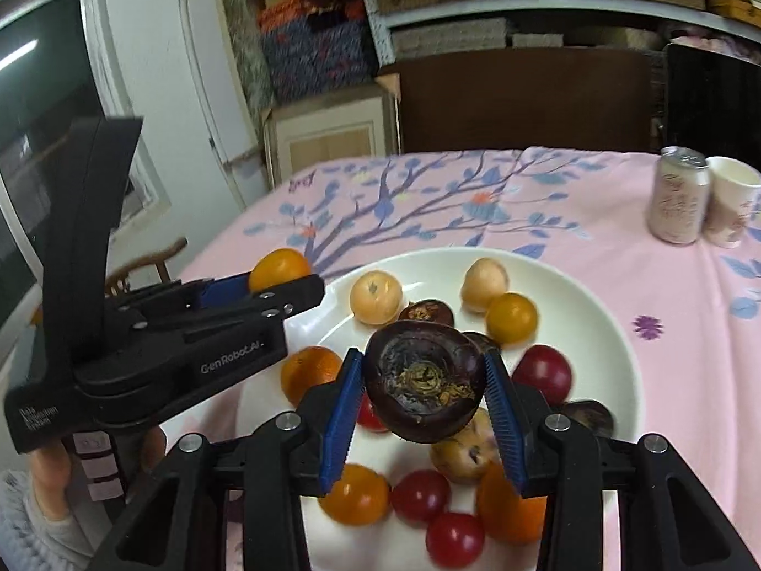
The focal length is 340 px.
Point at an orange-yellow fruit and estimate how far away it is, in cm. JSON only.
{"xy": [283, 265], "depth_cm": 18.3}
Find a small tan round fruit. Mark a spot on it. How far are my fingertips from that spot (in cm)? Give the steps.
Where the fingertips would meet: at (427, 365), depth: about 12.9 cm
Small tan round fruit: at (484, 282), depth: about 24.1 cm
Forward = object depth - fingertip depth = 24.1 - 12.9 = 11.2 cm
Right of the fingertips: about 4.2 cm
Down from the fingertips: about -2.9 cm
Distance = sqrt(forward^2 + right^2 + down^2) = sqrt(11.2^2 + 4.2^2 + (-2.9)^2) = 12.3 cm
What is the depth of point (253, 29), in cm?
109.8
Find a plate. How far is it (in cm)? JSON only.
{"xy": [381, 561], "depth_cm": 13.0}
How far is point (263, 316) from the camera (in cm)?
11.7
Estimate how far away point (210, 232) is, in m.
1.190
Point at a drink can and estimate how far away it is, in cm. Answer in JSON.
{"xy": [681, 190], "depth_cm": 25.3}
